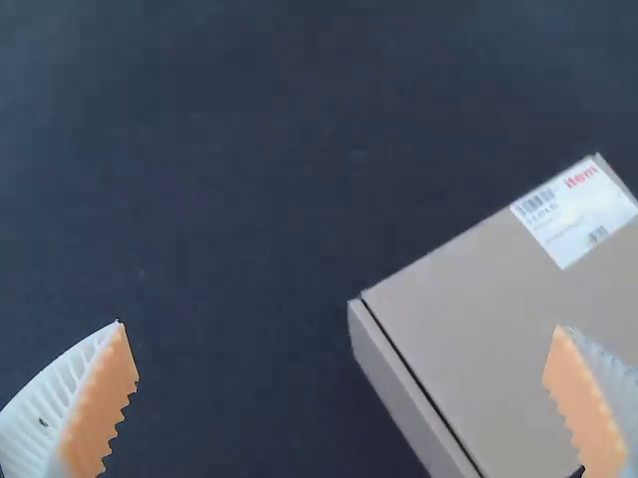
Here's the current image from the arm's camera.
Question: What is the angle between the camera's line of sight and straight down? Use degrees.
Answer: 29 degrees

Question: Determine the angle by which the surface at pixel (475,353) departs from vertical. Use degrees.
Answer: 85 degrees

